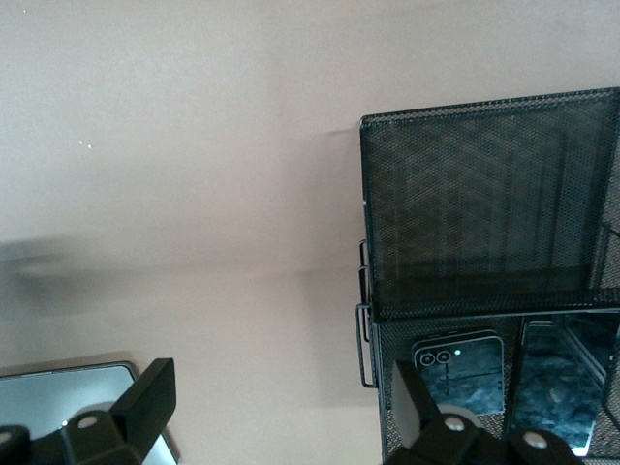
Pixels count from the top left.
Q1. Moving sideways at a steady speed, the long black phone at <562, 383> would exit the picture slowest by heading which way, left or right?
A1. Left.

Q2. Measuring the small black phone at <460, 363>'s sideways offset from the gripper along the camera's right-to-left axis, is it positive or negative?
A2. Negative.

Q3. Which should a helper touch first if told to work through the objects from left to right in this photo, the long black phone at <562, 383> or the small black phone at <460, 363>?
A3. The small black phone.

